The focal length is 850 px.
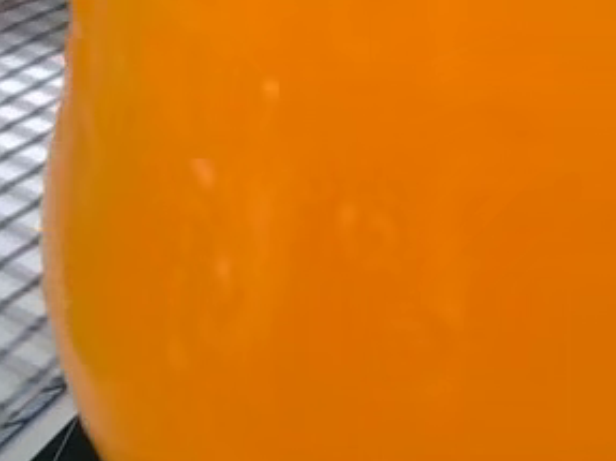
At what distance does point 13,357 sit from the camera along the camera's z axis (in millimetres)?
211

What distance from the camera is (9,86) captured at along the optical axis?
1.018ft

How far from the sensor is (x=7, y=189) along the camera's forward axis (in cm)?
26.4

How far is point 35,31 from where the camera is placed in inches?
13.46

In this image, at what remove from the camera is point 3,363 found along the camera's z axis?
0.21 meters

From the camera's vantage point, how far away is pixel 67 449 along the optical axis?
73 mm
